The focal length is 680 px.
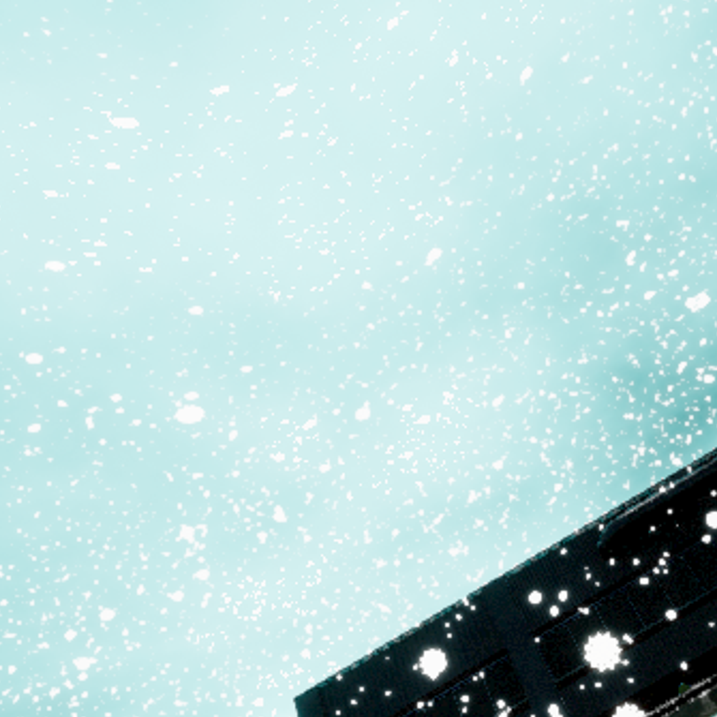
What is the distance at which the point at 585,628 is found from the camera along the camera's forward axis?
73.8ft

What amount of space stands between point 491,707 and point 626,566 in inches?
258

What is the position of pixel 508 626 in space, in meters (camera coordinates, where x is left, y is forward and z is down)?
(-5.41, 23.56, 9.43)

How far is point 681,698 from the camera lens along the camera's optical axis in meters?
2.20

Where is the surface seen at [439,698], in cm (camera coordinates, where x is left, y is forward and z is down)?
(-301, 2366, 1181)

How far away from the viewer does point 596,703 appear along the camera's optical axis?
2092 centimetres

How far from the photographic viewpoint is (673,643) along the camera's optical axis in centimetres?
2069

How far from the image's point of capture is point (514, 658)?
2282 cm

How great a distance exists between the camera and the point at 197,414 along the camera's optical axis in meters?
4.82

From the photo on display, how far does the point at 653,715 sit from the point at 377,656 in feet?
83.4

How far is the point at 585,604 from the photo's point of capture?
22.8 metres

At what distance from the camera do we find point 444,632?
979 inches

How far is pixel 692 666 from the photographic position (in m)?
20.0

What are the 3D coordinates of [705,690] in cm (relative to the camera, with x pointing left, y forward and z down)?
(-120, 221, 115)
